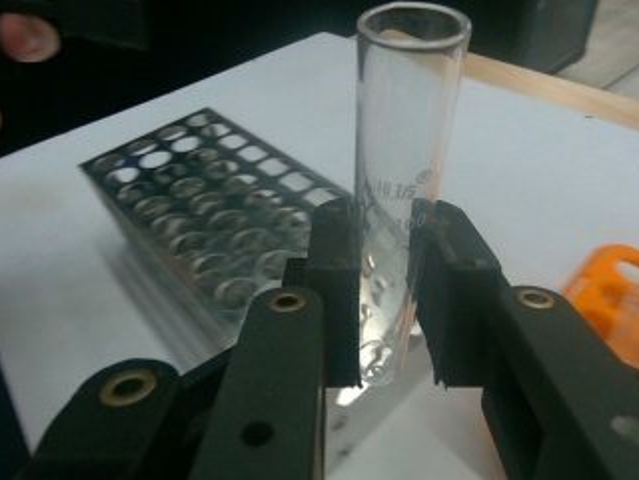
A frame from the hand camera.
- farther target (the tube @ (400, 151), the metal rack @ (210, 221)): metal rack
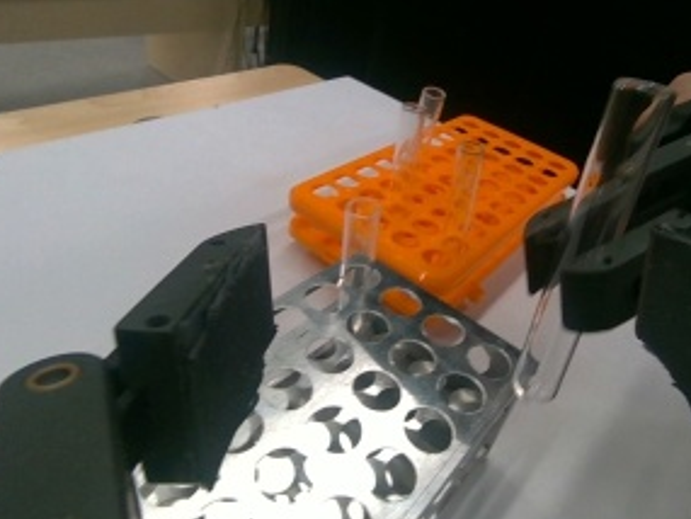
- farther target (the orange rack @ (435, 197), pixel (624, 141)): orange rack @ (435, 197)
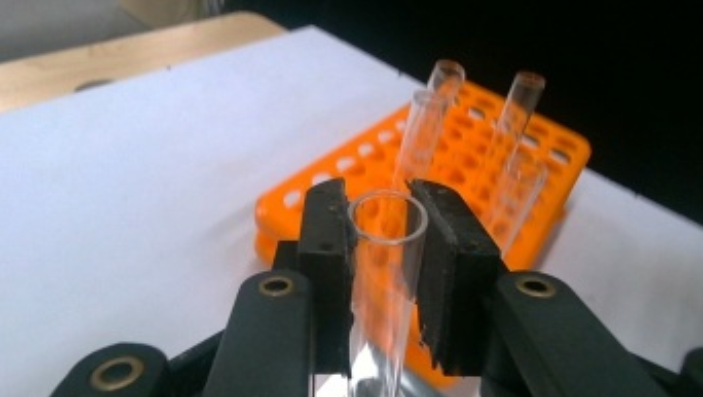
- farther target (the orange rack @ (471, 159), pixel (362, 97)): pixel (362, 97)
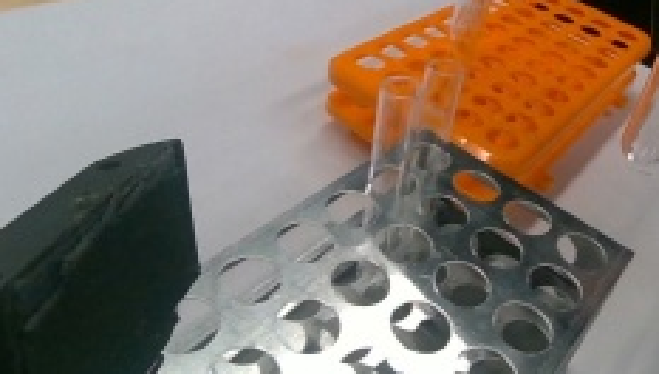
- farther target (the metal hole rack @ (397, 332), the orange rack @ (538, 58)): orange rack
